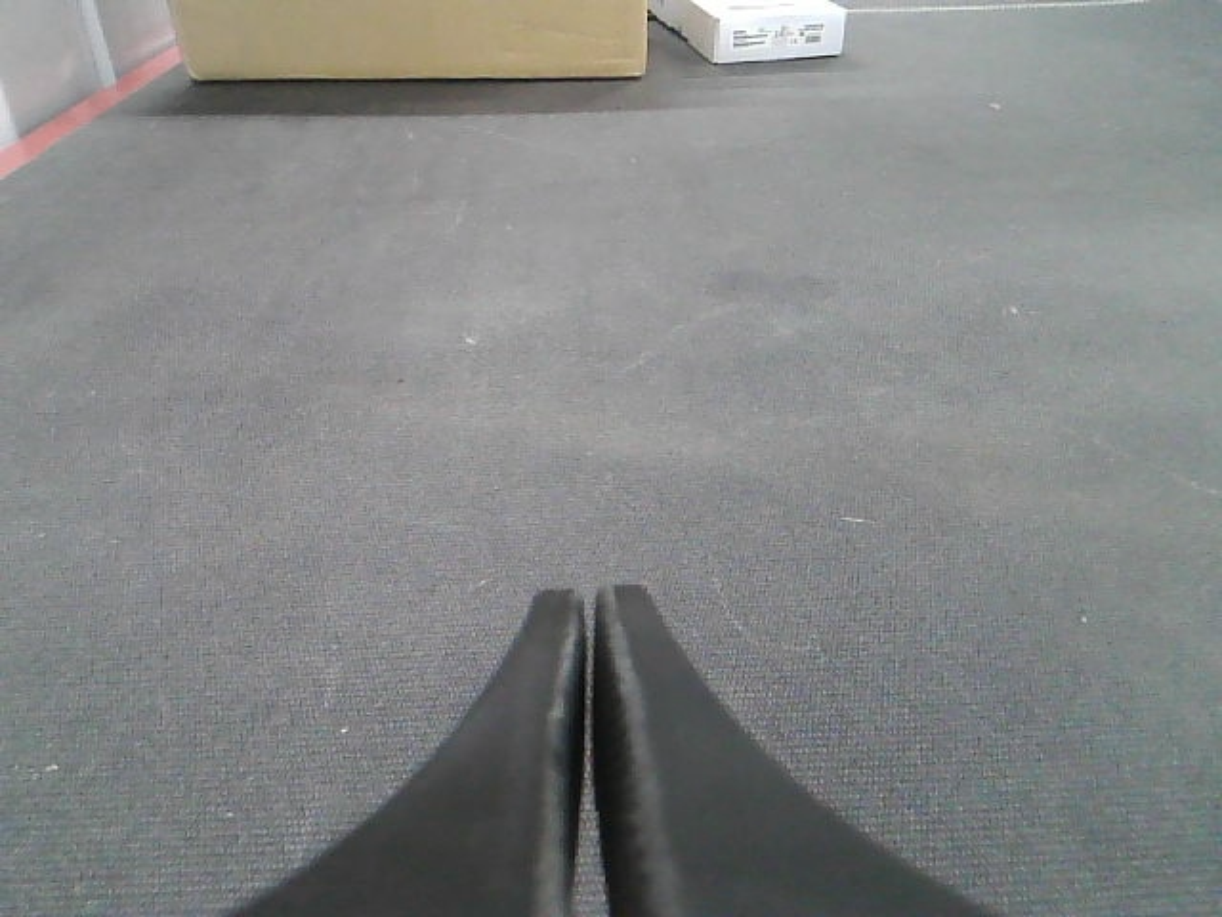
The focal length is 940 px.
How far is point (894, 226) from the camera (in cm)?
60.1
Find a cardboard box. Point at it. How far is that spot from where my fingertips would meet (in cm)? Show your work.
Where the fingertips would meet: pixel (591, 651), depth ~ 12.0 cm
Cardboard box: pixel (411, 35), depth ~ 92.6 cm
Forward = object depth - fingertip depth = 92.6 - 12.0 = 80.6 cm
Right of the fingertips ~ -17.3 cm
Down from the fingertips ~ -40.1 cm
Distance = sqrt(forward**2 + right**2 + down**2) = sqrt(80.6**2 + (-17.3)**2 + (-40.1)**2) = 91.7 cm
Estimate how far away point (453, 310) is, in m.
0.514
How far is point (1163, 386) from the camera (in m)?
0.428
